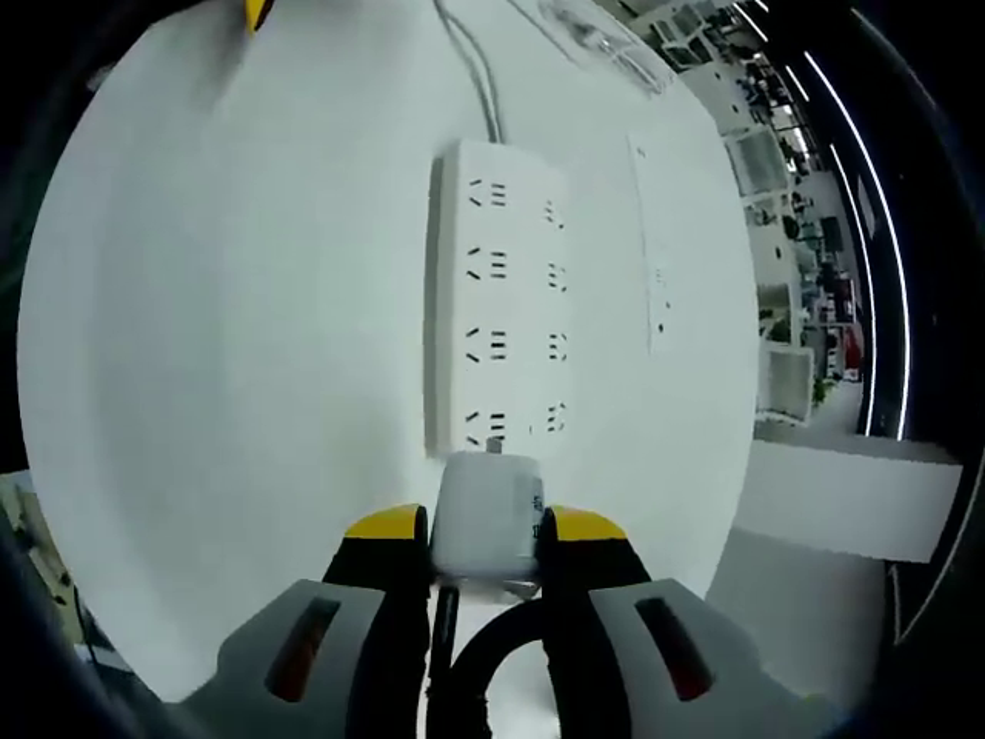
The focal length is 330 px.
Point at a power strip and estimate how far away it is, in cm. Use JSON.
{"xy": [497, 291], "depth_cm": 18.3}
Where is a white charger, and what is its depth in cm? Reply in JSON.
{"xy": [490, 518], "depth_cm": 9.4}
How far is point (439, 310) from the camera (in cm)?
18.8
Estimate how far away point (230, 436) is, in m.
0.127
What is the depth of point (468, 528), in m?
0.090
